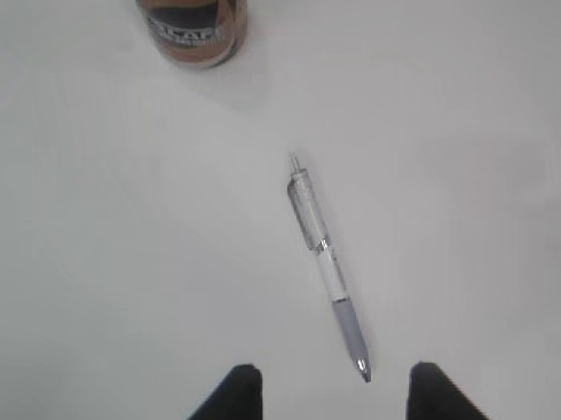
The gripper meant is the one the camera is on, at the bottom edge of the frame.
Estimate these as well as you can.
How far left/right must the TCP travel to sit in line with the coffee at (x=199, y=33) in mm? Roughly is fine. Digits only. Count right as positive. Answer: -67
How far left/right must the TCP travel to sit in line with the grey pen at (x=300, y=191) in mm? Roughly is fine. Digits only. Count right as positive. Answer: -20
How far past the fingertips, in the pointing direction, is the grey pen at (x=300, y=191) in mm? Roughly is fine. Digits only. Answer: 237
What advance is still needed to bring the fingertips level with the coffee at (x=199, y=33) in mm? Roughly is fine. Digits only. Answer: 203
